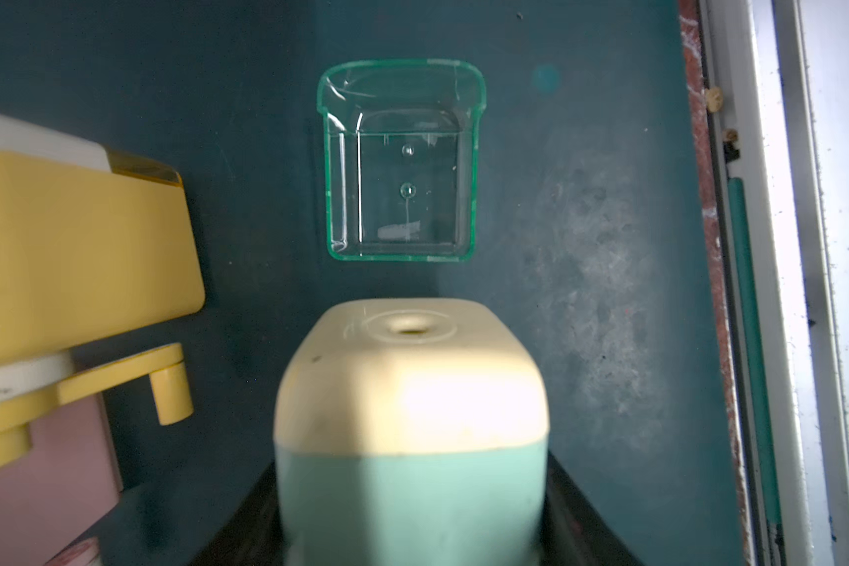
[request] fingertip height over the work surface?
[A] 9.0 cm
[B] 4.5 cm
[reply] [B]
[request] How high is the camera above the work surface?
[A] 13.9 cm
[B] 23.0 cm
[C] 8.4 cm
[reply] [A]
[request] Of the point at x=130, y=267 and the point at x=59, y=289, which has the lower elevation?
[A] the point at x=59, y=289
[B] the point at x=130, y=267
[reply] [B]
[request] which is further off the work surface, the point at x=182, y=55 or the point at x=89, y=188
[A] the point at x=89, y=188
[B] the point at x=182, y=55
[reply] [A]
